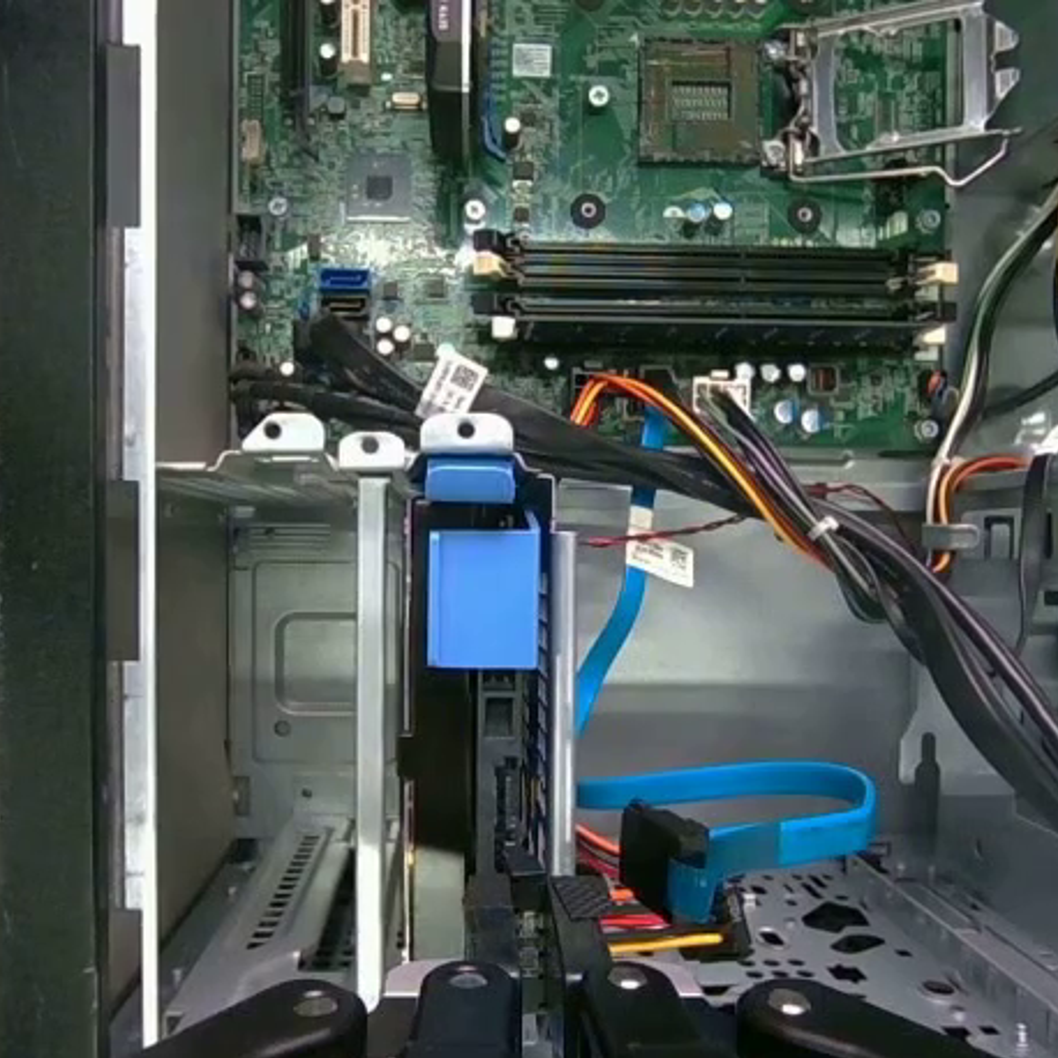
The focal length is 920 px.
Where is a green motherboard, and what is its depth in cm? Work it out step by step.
Pixel: (624, 114)
Opposite edges: (238, 211), (942, 227)
Apparent size = √((942 - 238)² + (227 - 211)²) = 704 px
Actual size ≈ 24.2 cm
Distance from the camera = focal length · actual size / apparent size = 920 · 24.2 / 704 = 31.6 cm
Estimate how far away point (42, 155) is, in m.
0.15
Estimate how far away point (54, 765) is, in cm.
15.5
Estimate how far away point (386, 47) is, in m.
0.31
